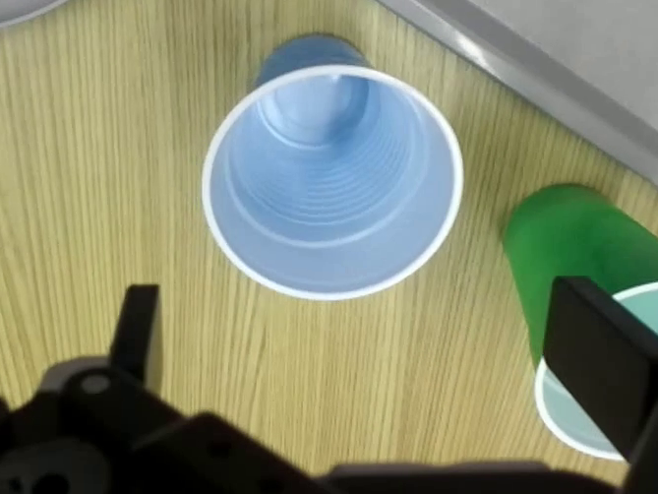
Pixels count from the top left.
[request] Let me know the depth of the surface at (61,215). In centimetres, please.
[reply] 39.2 centimetres
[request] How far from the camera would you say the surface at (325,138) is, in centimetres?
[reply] 37.3 centimetres
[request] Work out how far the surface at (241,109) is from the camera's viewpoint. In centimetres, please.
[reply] 24.2 centimetres
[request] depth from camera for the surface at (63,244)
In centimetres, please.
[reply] 40.2 centimetres
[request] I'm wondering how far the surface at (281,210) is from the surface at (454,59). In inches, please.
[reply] 4.7 inches
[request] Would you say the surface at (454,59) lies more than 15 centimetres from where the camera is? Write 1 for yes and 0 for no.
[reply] 1
